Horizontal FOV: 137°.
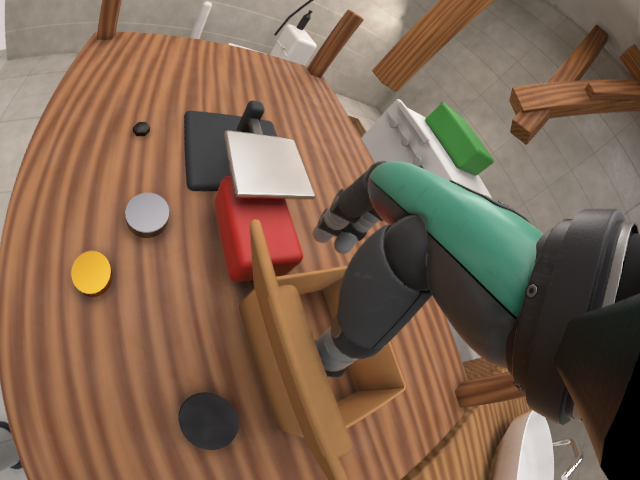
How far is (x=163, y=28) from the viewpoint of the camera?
1.478 metres

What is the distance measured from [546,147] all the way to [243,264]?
109.08 inches

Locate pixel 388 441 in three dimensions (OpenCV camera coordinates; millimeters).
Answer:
(123, 361, 373)

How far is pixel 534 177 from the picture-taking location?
74.56 inches

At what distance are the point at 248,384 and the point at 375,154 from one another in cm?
128.4

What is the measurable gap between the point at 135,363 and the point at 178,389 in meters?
0.064

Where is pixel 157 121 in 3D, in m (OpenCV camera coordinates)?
(-0.329, -0.240, 0.434)

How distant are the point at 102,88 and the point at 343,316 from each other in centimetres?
67.6

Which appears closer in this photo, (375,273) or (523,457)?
(375,273)

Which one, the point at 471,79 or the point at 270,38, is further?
the point at 471,79

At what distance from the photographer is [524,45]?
64.44 inches

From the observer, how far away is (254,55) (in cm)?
76.3

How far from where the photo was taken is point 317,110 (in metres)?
0.765

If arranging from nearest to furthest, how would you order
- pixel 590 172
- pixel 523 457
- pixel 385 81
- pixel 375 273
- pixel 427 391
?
pixel 375 273, pixel 427 391, pixel 523 457, pixel 385 81, pixel 590 172

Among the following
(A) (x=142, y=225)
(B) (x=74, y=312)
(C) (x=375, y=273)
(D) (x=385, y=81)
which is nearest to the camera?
(C) (x=375, y=273)

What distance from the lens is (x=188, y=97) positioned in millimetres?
508

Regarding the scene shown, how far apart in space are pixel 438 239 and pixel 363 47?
314.2 cm

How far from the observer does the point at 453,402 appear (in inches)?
19.47

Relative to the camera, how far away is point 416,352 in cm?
50.8

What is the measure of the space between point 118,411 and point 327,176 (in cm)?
60.7

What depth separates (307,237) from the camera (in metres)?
0.501

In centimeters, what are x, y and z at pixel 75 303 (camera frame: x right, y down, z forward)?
(-31.8, 8.3, 23.7)

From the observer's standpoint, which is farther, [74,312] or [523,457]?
[523,457]
